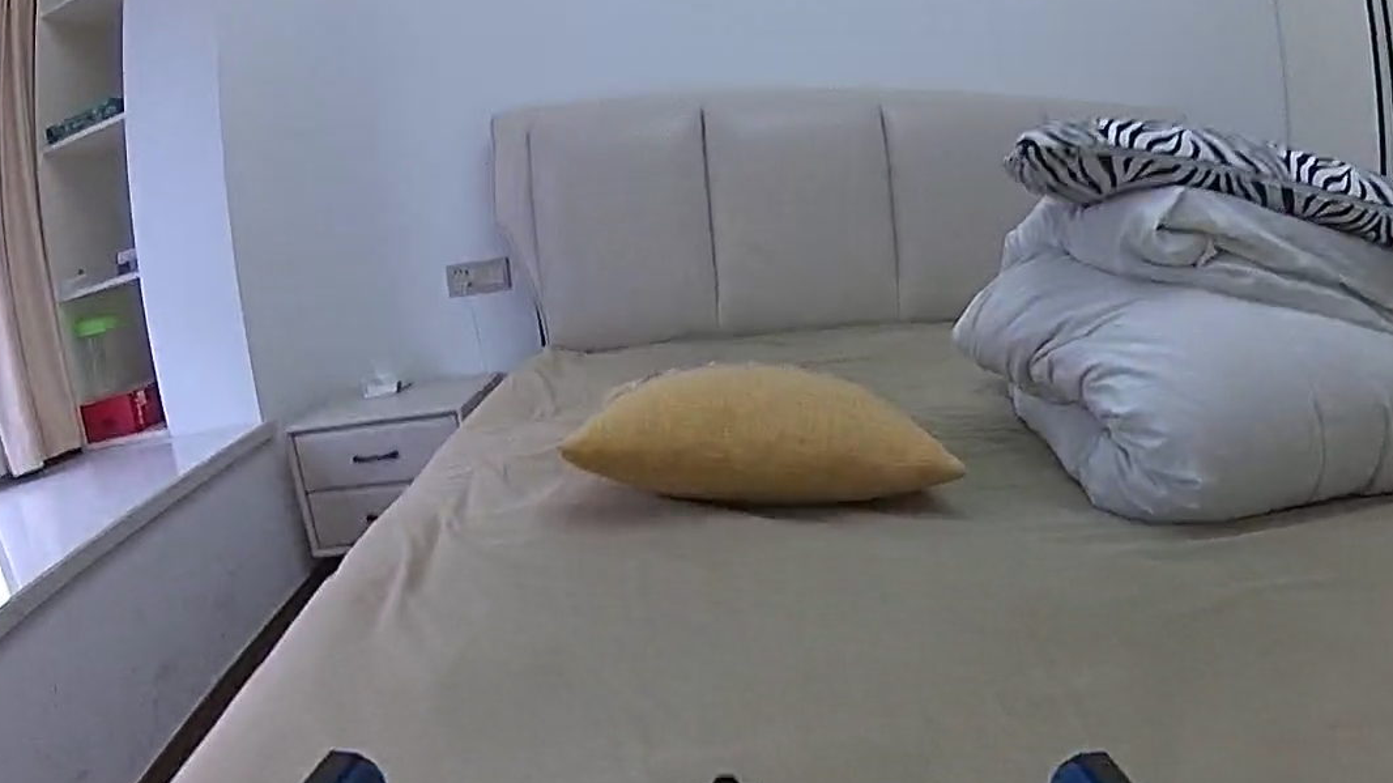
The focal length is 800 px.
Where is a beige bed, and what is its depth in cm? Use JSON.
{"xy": [844, 638], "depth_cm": 59.7}
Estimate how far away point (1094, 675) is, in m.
0.516
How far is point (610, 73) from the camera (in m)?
1.881
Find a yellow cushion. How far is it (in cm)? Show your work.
Pixel: (766, 435)
Edges: (570, 435), (932, 435)
Apparent size = 932 - 570 = 362 px
Physical size ≈ 38.0 cm
Depth = focal length · physical size / apparent size = 800 · 38.0 / 362 = 84.0 cm
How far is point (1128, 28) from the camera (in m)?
1.694
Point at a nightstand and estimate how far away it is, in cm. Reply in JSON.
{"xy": [374, 455], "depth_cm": 182.5}
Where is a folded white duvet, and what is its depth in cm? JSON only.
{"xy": [1223, 390], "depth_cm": 66.5}
